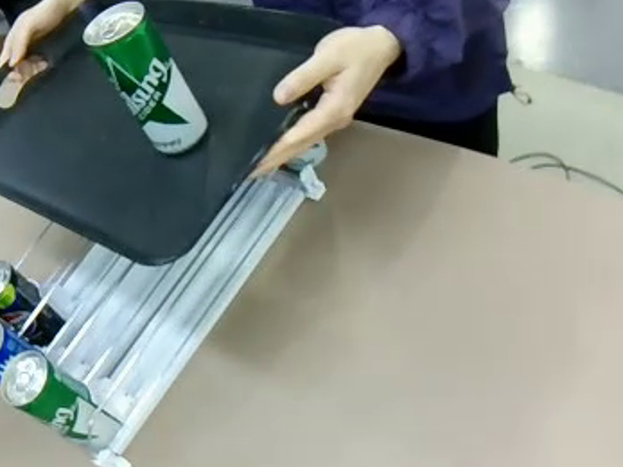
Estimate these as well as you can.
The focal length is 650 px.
Poking the tray at (67, 153) so it moves toward the image's vertical centre line: left or right side?
Answer:
Left.
Should a rope on the rack at (139, 318) be pulled rightwards to centre it in the frame?
Answer:
Yes.
